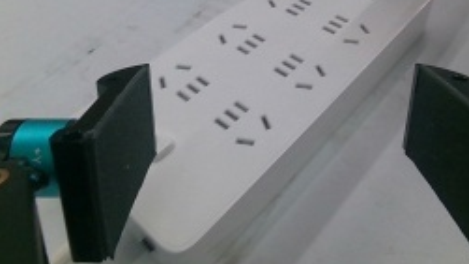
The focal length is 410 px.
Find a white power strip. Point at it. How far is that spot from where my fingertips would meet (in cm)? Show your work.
Where the fingertips would meet: pixel (279, 115), depth ≈ 11.4 cm
White power strip: pixel (260, 83), depth ≈ 19.7 cm
Forward = object depth − fingertip depth = 19.7 − 11.4 = 8.3 cm
Right of the fingertips ≈ -0.2 cm
Down from the fingertips ≈ -1.0 cm
Distance = √(forward² + right² + down²) = √(8.3² + (-0.2)² + (-1.0)²) = 8.4 cm
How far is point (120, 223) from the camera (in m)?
0.086
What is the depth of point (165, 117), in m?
0.184
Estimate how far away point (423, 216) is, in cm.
18.0
